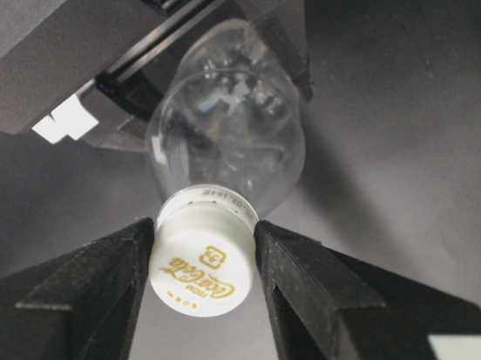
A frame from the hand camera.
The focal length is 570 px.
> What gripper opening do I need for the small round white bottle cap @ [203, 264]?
27 millimeters
